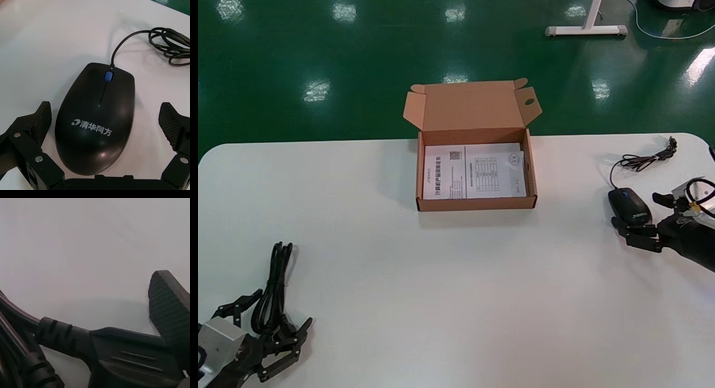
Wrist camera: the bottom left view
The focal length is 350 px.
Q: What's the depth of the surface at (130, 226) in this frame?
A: Its depth is about 194 millimetres.
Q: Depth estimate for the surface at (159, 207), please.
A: Depth: 198 millimetres.
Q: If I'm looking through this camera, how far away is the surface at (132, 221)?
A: The surface at (132, 221) sits about 195 millimetres away.
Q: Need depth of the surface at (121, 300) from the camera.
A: It's about 177 millimetres away.
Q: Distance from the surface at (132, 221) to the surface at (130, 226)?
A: Around 3 millimetres, point to point.
